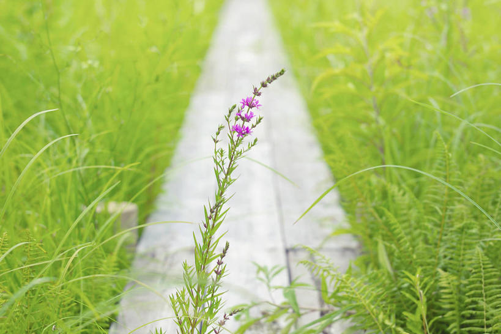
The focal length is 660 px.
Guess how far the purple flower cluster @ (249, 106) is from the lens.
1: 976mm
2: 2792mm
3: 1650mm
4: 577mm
1: 976mm

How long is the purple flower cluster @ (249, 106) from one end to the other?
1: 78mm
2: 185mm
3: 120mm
3: 120mm

